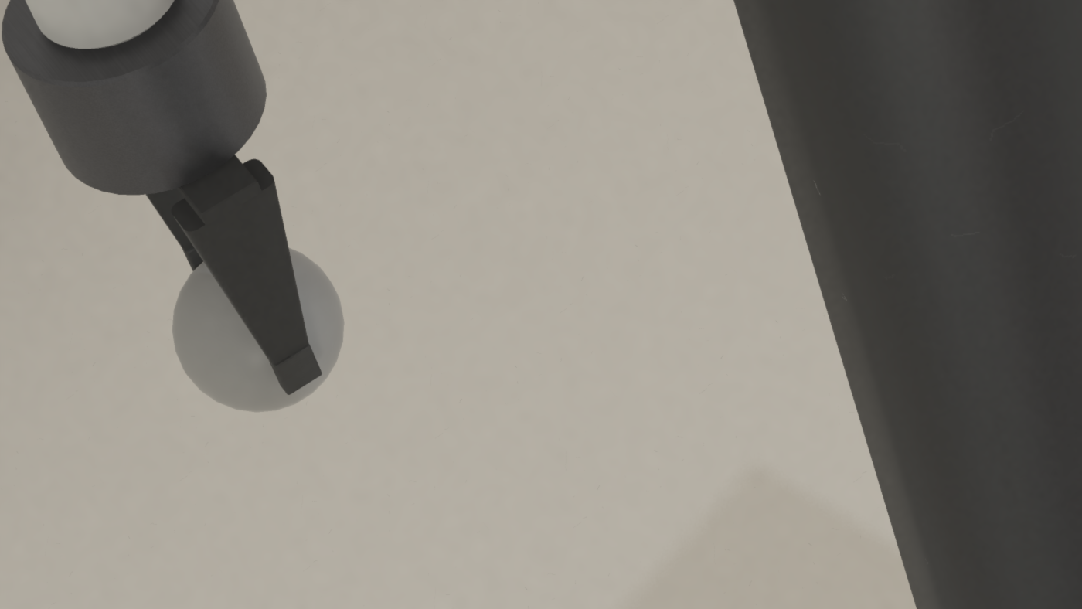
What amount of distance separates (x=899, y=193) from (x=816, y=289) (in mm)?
1611

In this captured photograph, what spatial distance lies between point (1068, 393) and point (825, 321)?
1542 mm

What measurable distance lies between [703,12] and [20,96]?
75.3 cm

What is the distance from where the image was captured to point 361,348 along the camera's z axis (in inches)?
82.91

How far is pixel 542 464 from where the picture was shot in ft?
6.48

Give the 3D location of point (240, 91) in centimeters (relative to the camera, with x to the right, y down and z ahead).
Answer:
(-10.1, -7.2, 75.6)

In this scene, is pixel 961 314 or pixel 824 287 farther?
pixel 824 287

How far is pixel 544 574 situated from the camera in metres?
1.90

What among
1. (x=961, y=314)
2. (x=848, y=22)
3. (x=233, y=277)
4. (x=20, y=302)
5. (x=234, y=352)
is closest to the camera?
(x=848, y=22)

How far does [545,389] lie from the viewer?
2.03m

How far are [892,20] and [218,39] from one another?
379 mm

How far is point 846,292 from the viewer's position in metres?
0.47

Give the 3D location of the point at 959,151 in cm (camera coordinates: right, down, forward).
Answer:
(7.9, -2.9, 42.0)

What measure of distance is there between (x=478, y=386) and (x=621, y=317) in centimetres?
14.7

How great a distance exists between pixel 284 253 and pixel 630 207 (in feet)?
4.49

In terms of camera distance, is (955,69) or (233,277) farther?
(233,277)

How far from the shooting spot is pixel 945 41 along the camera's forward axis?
0.40 metres

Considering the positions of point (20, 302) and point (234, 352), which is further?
point (20, 302)

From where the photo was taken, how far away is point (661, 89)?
2238mm

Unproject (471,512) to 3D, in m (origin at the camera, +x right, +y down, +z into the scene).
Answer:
(-0.060, 0.182, 1.957)

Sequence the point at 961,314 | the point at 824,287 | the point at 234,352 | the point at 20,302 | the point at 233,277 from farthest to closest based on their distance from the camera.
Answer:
the point at 20,302
the point at 234,352
the point at 233,277
the point at 824,287
the point at 961,314

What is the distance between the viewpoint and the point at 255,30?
2.43 m

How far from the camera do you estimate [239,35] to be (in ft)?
2.47
